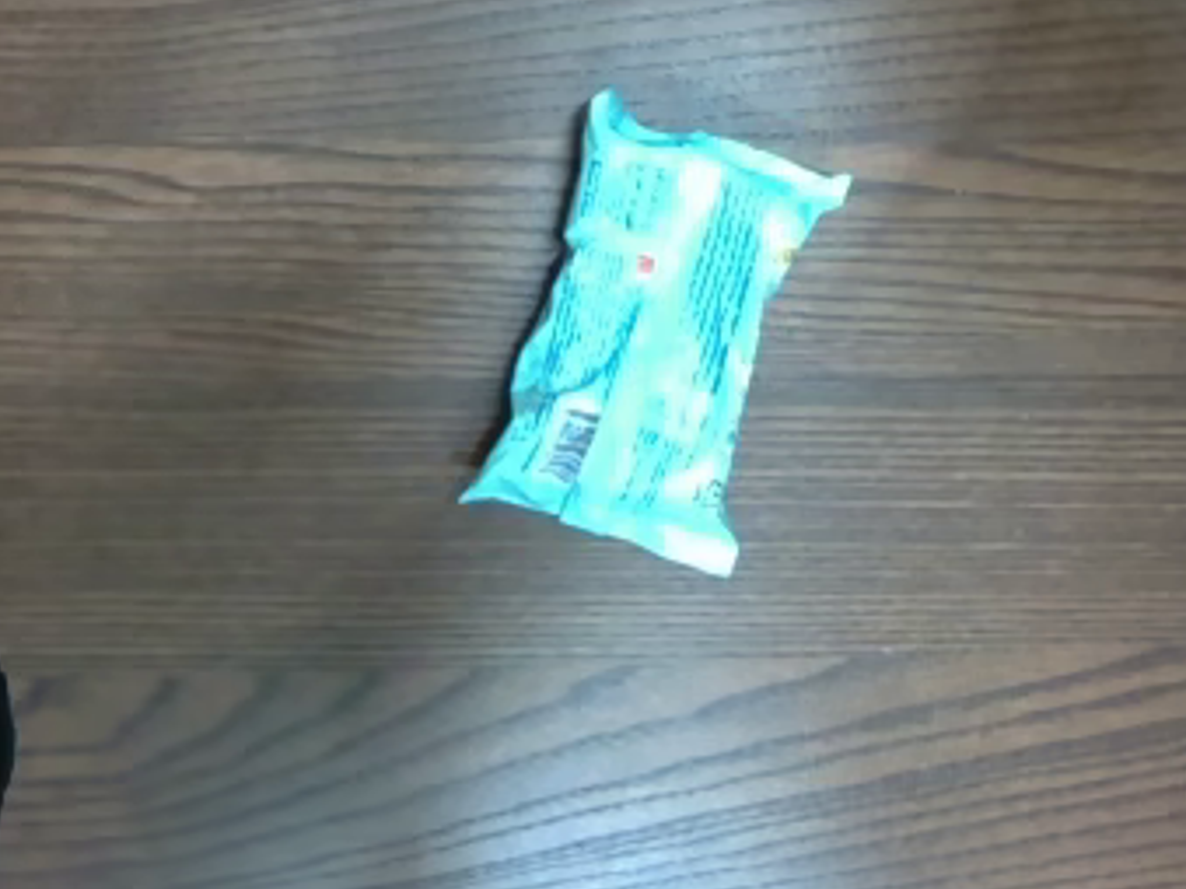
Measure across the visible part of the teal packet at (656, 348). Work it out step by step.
Actual size ≈ 12.0 cm
Edges: (598, 531), (724, 141)
Size in pixels = √((724 − 598)² + (531 − 141)²) = 410 px
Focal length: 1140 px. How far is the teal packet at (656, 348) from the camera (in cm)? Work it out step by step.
Distance from the camera = focal length × actual size / size in pixels = 1140 × 12.0 / 410 = 33.4 cm
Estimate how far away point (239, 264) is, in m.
0.346
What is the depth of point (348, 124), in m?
0.346
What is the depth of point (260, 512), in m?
0.351
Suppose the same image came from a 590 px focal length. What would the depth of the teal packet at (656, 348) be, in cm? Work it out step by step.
Distance from the camera = focal length × actual size / size in pixels = 590 × 12.0 / 410 = 17.3 cm
